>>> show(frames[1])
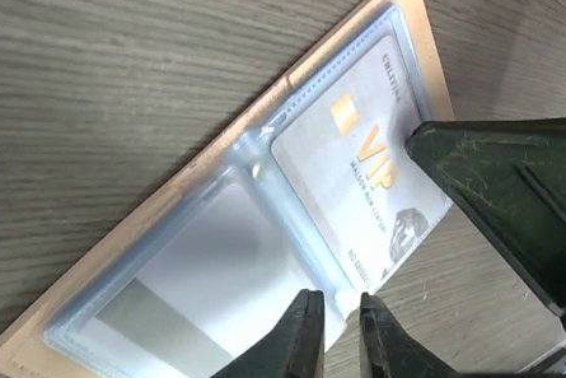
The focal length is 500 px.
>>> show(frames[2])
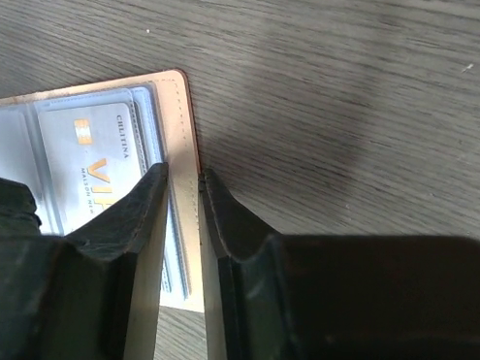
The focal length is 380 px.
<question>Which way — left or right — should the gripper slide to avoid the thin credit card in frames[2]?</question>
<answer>right</answer>
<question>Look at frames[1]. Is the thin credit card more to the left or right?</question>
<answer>right</answer>
